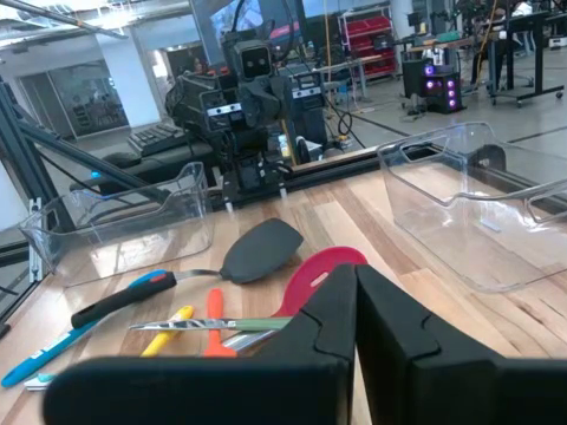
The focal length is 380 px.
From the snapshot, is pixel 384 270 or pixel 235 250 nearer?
pixel 384 270

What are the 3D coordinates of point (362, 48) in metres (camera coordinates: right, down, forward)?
(1.018, -2.108, 4.862)

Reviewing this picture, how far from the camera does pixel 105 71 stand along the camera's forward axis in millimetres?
4311

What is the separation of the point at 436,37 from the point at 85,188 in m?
4.837

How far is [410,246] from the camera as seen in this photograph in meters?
0.473

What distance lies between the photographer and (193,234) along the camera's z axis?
0.599 m

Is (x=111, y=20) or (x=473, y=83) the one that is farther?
(x=473, y=83)

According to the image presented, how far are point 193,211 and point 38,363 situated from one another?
0.852 ft

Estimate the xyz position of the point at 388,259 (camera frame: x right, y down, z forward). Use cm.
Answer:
(12.8, 5.7, 46.0)

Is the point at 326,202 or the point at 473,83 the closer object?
the point at 326,202

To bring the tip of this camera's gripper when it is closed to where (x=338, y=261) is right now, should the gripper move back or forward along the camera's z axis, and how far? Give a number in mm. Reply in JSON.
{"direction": "forward", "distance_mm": 288}

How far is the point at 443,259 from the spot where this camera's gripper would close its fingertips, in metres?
0.361

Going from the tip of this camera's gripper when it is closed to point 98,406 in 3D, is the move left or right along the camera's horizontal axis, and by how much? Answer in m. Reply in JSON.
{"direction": "left", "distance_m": 0.037}

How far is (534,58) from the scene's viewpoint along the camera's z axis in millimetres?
4238

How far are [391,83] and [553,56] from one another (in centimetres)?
251.6

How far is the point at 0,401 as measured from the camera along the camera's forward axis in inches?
15.52

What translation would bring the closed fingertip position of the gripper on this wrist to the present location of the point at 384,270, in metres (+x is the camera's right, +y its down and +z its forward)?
(0.097, 0.049, 0.330)

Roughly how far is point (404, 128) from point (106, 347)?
417.2cm

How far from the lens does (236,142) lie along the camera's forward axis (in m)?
0.711

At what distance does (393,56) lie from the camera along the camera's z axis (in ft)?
16.468

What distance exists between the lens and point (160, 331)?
16.01 inches

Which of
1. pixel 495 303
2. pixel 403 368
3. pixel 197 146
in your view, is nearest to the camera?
pixel 403 368

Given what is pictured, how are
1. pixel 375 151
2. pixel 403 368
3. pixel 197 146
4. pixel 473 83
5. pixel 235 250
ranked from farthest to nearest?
pixel 473 83 > pixel 197 146 > pixel 375 151 > pixel 235 250 > pixel 403 368

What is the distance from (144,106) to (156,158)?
3.743 m

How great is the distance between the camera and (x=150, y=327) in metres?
0.409

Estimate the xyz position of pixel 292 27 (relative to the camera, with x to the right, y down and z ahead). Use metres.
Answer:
(0.022, -0.435, 0.903)

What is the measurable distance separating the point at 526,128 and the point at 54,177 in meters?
3.750
